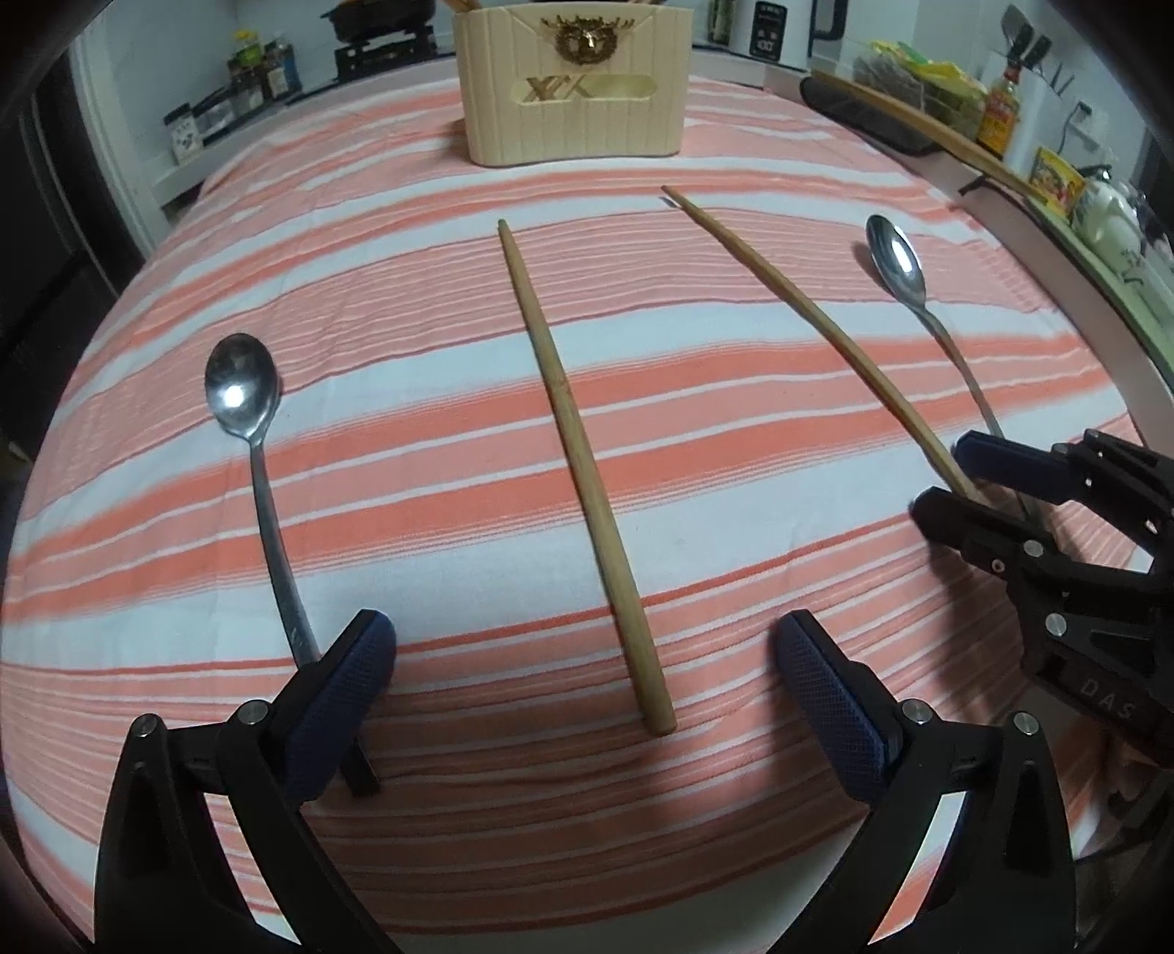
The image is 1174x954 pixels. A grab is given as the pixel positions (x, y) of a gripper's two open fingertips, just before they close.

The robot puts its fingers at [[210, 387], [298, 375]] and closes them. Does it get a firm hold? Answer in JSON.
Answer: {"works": true}

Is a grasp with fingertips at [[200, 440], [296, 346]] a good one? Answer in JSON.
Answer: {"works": true}

